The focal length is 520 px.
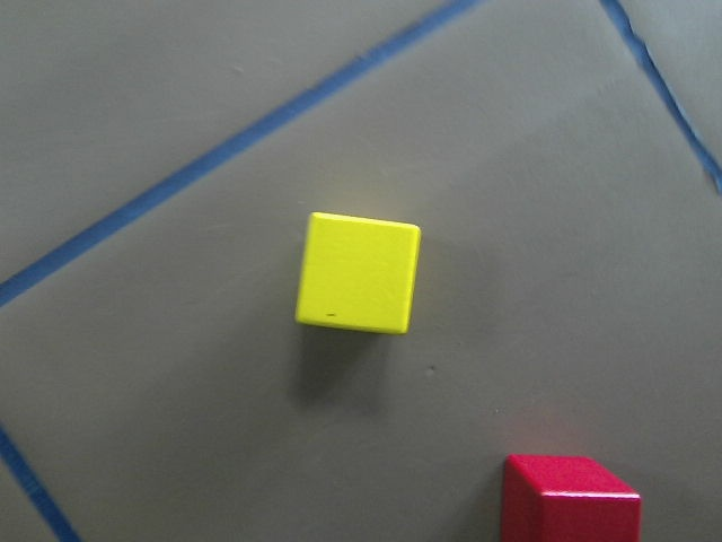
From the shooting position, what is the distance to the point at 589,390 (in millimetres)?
290

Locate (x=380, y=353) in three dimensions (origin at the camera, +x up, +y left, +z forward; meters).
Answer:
(-0.043, -0.010, 0.282)

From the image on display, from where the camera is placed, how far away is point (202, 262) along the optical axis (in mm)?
275

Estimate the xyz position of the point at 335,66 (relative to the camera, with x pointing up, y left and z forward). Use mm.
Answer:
(111, 14, 279)

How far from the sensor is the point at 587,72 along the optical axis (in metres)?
0.29

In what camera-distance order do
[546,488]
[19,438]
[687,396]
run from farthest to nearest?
[687,396], [19,438], [546,488]

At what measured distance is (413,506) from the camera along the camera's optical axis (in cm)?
28.3

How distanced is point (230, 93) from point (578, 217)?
19.9cm

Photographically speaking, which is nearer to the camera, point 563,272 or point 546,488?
point 546,488

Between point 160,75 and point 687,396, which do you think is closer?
point 160,75

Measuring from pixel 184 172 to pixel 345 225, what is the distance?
0.10 metres

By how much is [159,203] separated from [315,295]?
0.11 meters

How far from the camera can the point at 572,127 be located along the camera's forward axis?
28.8 centimetres

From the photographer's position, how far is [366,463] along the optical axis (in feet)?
0.92

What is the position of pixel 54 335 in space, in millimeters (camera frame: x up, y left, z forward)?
(-32, 158, 270)

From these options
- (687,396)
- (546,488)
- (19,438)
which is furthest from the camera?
(687,396)

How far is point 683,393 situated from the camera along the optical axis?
293mm

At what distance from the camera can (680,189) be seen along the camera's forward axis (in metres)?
0.29

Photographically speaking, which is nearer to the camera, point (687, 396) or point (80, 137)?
point (80, 137)

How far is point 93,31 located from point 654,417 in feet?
1.20

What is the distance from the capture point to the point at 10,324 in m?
0.27

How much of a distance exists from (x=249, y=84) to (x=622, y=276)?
227 millimetres

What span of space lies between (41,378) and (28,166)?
0.359ft
